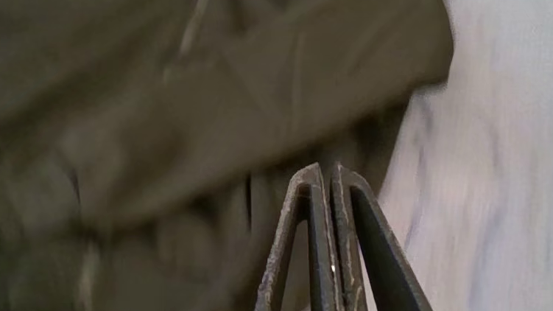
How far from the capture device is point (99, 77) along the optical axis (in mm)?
480

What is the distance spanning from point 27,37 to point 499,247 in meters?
0.51

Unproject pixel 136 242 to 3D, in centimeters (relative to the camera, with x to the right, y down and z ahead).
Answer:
(-12.8, 8.0, 42.7)

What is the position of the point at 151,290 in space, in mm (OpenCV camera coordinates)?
(-111, 120, 411)

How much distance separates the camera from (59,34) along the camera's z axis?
0.51m

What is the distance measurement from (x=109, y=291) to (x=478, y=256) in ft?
1.08

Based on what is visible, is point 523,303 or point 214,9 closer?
point 523,303

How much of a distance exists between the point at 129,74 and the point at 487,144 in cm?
36.4

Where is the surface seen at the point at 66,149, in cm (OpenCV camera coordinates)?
(-19.3, -0.4, 43.9)

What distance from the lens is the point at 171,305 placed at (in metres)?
0.40

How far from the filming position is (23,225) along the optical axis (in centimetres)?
41.1

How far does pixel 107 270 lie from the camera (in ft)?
1.36

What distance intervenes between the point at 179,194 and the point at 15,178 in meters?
0.16

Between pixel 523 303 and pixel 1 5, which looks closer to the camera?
pixel 523 303

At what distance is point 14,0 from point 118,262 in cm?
34.2

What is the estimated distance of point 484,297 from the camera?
387mm

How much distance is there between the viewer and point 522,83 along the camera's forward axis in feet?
1.65

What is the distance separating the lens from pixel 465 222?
0.43 metres

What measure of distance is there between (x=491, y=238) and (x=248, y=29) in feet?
1.03

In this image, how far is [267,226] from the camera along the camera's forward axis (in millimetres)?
389
